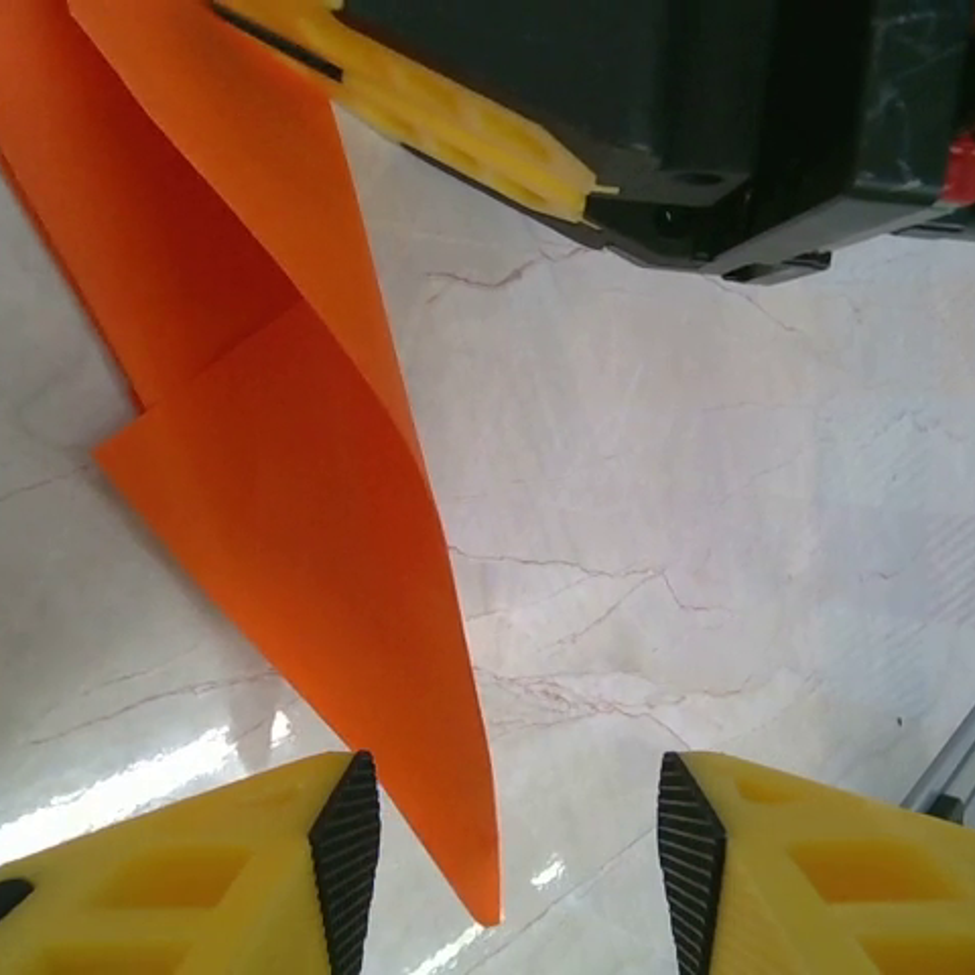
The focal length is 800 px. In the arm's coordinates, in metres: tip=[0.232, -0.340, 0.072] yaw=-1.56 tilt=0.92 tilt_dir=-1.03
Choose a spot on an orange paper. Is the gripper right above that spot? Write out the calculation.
Orange paper: pixel (171, 157)
Spot straight below the gripper: (267, 701)
Offset right in the picture ≈ -0.015 m
Offset up in the picture ≈ 0.081 m
Picture right, in the arm's axes = (cos(yaw), sin(yaw)) = (cos(-1.56), sin(-1.56)) = (0.011, -1.000)
Picture up, in the arm's axes = (-sin(yaw), cos(yaw)) = (1.000, 0.011)
Move = offset right × picture right + offset up × picture up = -0.015 × (0.011, -1.000) + 0.081 × (1.000, 0.011) = (0.081, 0.016) m
New position = tip + move = (0.232, -0.340) + (0.081, 0.016) = (0.313, -0.324) m
Distance to move = √(0.081² + 0.016²) = 0.083 m
Lined up (within 0.02 m)? 0.083 ≥ 0.02, so no
